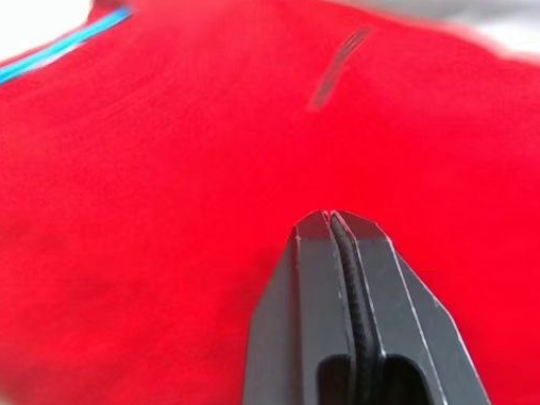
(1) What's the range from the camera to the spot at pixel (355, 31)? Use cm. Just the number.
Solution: 15.6
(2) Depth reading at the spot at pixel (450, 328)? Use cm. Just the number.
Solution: 6.1
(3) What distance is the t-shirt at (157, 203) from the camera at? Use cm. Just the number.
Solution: 11.5
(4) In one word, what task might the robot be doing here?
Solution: Folding
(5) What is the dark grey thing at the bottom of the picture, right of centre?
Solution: A closed gripper
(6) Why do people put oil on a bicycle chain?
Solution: Oil reduces friction and helps keep the chain from rusting.
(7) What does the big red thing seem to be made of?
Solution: Soft fabric
